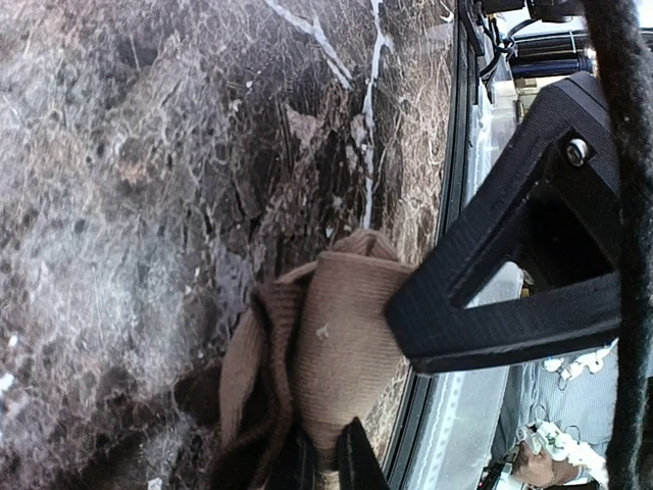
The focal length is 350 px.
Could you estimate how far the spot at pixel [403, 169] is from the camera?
6.6 in
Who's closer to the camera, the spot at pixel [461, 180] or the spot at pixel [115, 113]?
The spot at pixel [115, 113]
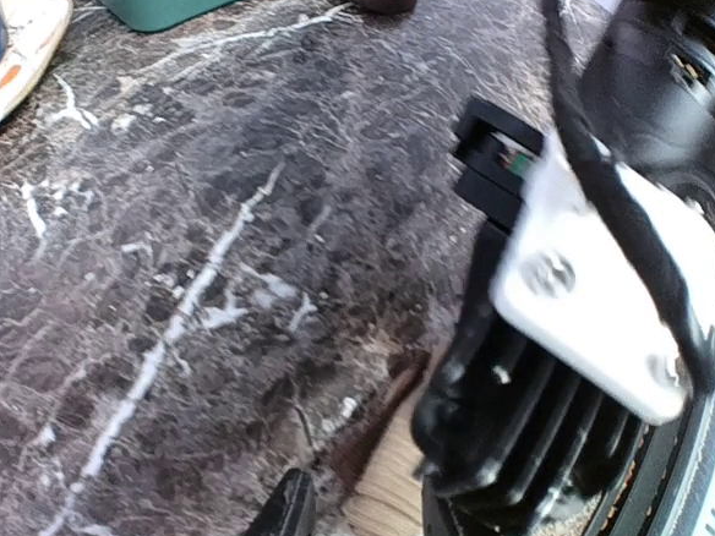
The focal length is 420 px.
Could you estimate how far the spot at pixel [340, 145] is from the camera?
8.9 in
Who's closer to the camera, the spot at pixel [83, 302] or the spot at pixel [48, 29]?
The spot at pixel [83, 302]
